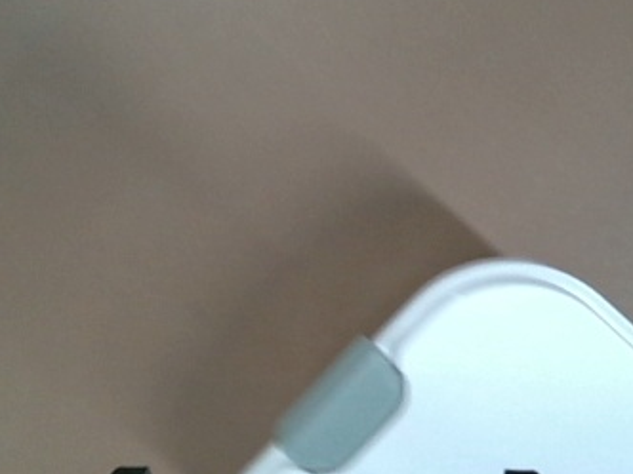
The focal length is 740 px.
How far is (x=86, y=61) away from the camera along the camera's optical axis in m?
0.484

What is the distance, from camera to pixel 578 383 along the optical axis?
0.331 meters

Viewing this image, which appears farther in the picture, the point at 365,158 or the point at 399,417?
the point at 365,158

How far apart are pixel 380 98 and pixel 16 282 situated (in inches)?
10.64

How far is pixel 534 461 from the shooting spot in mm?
338

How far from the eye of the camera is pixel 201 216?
490 millimetres

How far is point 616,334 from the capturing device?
32.7 centimetres

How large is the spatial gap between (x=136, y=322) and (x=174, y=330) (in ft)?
0.085

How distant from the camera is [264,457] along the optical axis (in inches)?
13.88

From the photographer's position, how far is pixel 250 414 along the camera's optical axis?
0.504 m

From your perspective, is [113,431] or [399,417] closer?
[399,417]

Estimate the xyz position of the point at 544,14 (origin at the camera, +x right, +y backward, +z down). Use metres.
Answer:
(0.144, -0.457, -0.141)

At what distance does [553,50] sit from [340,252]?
0.617 feet

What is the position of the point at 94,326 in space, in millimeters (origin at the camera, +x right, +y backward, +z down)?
(-148, -505, 60)

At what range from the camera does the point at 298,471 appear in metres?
0.345

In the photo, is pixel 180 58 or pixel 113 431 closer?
pixel 180 58

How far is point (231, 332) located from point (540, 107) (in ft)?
0.819

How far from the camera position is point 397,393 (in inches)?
13.12

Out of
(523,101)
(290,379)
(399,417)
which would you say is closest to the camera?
(399,417)

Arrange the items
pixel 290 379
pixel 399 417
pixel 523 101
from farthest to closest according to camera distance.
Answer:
pixel 290 379
pixel 523 101
pixel 399 417

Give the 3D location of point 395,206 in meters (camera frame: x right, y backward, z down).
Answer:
(0.052, -0.479, -0.020)

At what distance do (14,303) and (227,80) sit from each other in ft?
0.678

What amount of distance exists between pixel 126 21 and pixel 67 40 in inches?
1.58
